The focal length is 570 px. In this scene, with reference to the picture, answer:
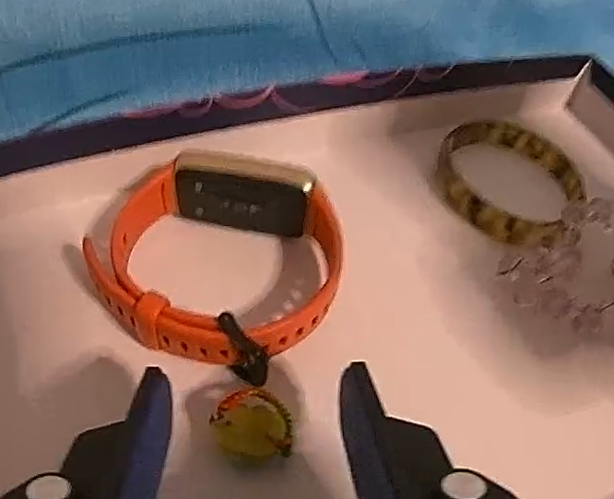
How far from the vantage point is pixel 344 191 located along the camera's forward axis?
0.645 feet

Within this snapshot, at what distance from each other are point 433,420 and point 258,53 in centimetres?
17.6

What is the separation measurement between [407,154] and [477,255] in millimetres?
51

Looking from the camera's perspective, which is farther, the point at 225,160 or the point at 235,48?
the point at 235,48

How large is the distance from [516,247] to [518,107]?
0.281 ft

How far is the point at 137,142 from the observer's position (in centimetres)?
17.6

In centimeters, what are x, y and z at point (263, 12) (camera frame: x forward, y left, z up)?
(23.7, 1.8, 10.6)

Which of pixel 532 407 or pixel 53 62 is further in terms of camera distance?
pixel 53 62

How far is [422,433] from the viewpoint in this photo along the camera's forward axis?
94mm

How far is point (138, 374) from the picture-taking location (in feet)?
0.474

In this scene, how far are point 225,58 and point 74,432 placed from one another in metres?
0.174

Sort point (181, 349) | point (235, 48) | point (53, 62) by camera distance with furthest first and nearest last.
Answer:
point (235, 48)
point (53, 62)
point (181, 349)

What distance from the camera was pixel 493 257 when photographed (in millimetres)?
187

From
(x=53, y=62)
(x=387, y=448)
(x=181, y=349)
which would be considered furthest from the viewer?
(x=53, y=62)

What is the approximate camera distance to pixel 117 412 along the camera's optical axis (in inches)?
5.38

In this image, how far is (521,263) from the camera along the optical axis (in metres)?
0.186

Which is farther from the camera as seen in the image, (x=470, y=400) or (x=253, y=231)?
(x=253, y=231)

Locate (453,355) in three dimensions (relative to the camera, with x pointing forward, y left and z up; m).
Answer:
(0.161, -0.043, -0.031)

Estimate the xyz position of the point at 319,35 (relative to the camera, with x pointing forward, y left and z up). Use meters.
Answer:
(0.251, -0.007, 0.099)

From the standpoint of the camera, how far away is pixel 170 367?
147 mm

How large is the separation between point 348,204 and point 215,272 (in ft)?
0.175

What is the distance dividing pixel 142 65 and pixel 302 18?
2.98 inches

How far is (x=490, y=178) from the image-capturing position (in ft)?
0.697
